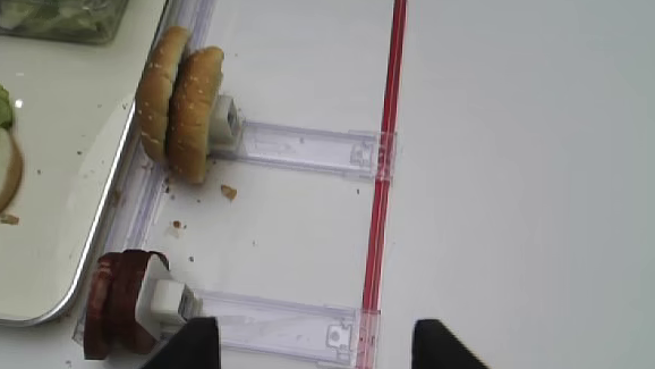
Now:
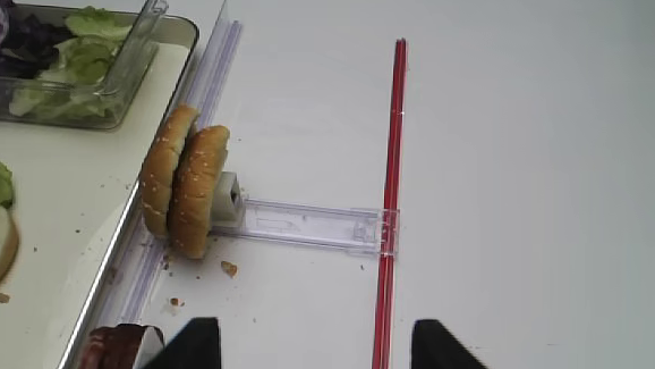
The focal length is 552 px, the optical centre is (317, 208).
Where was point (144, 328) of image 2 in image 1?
[149, 254]
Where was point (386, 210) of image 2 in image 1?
[384, 133]
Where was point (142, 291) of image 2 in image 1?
[145, 213]
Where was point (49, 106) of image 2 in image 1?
[38, 19]
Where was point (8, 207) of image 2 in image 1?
[8, 128]
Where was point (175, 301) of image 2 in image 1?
[177, 224]
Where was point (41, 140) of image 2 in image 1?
[34, 55]
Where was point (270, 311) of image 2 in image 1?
[268, 234]
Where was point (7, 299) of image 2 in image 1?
[16, 220]
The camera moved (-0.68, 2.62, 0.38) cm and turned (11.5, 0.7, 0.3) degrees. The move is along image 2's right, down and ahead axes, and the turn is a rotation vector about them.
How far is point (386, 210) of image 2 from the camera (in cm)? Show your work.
In image 1: (384, 133)
Lens distortion: small
Without the rotation = (384, 133) rotated by (-11.5, -0.7, -0.3) degrees = (377, 244)
Shift in y = 244 − 210 = 34 px
Pixels from centre = 244 − 208 = 36 px
Depth = (focal length × move down − pixels from centre × move ahead) / shift = (552 × 2.62 − 36 × 0.38) / 34 = (1446.24 − 13.68) / 34 = 1432.56 / 34 = 42.1 cm
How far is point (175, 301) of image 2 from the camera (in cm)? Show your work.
In image 1: (177, 224)
Lens distortion: small
Without the rotation = (177, 224) rotated by (-11.5, -0.7, -0.3) degrees = (166, 338)
Shift in y = 338 − 301 = 37 px
Pixels from centre = 338 − 208 = 130 px
Depth = (focal length × move down − pixels from centre × move ahead) / shift = (552 × 2.62 − 130 × 0.38) / 37 = (1446.24 − 49.4) / 37 = 1396.84 / 37 = 37.8 cm
